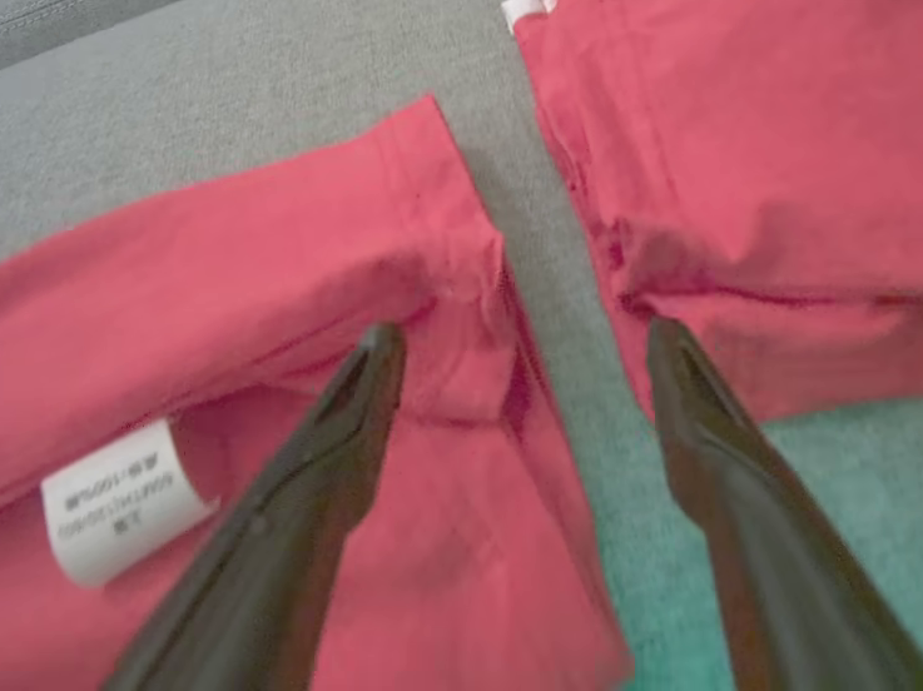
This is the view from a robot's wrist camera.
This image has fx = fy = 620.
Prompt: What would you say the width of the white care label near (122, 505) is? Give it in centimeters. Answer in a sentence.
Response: The white care label near (122, 505) has a width of 2.6 centimeters.

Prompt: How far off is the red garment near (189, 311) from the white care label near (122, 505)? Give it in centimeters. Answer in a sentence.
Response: The distance from the white care label near (122, 505) to the red garment near (189, 311) is 3.7 centimeters.

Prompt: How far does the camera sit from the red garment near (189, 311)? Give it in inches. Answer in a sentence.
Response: Measured from the camera, the red garment near (189, 311) is 4.8 inches away.

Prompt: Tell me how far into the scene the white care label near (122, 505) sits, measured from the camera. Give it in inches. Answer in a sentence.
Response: The depth of the white care label near (122, 505) is 4.3 inches.

